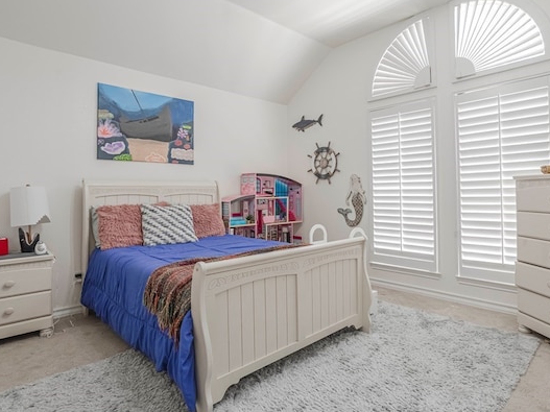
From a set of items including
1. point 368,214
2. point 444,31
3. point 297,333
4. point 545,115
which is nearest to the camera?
point 297,333

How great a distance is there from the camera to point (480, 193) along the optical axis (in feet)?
9.67

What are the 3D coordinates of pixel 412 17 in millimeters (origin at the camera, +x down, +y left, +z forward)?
(-1980, -1451, 3424)

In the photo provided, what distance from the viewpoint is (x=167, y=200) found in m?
3.63

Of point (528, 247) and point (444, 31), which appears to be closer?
point (528, 247)

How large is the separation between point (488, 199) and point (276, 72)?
9.53 ft

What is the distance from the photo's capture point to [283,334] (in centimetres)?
198

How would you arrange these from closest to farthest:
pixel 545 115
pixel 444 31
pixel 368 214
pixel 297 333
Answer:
pixel 297 333, pixel 545 115, pixel 444 31, pixel 368 214

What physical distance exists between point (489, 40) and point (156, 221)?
3463 mm

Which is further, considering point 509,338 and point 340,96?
point 340,96

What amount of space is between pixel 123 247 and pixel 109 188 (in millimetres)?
685

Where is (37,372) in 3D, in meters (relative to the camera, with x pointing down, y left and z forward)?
(1.03, 1.46, 2.12)

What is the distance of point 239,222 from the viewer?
13.3 ft

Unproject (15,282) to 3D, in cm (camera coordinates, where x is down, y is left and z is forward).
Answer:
(56, 189, 254)

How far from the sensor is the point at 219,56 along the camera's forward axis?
12.4ft

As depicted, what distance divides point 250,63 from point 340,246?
2721 mm

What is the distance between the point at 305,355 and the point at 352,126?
2.80 m

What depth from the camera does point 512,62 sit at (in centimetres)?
276

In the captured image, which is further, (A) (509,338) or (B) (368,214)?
(B) (368,214)

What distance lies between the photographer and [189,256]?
8.37ft

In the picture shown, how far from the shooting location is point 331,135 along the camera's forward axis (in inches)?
168

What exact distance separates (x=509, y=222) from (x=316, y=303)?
192 centimetres

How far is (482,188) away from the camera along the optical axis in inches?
115
